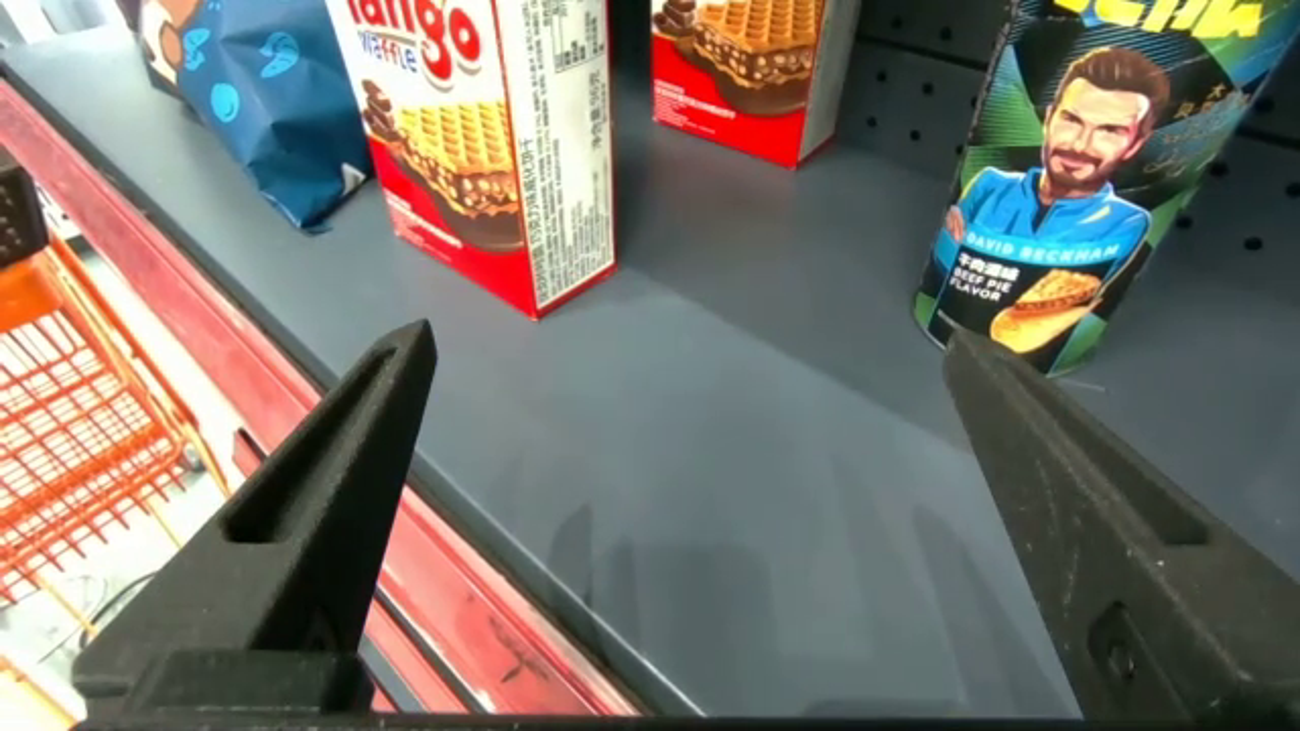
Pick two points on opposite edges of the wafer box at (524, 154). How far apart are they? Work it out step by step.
Physical size ≈ 10.7 cm
Edge pixels: (375, 160), (611, 152)
Apparent size = sqrt((611 - 375)^2 + (160 - 152)^2) = 236 px
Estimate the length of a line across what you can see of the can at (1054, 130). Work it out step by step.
Physical size ≈ 7.5 cm
Edge pixels: (986, 87), (1180, 210)
Apparent size = sqrt((1180 - 986)^2 + (210 - 87)^2) = 230 px
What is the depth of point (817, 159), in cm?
37.9
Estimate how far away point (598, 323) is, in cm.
28.3
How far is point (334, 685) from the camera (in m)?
0.062
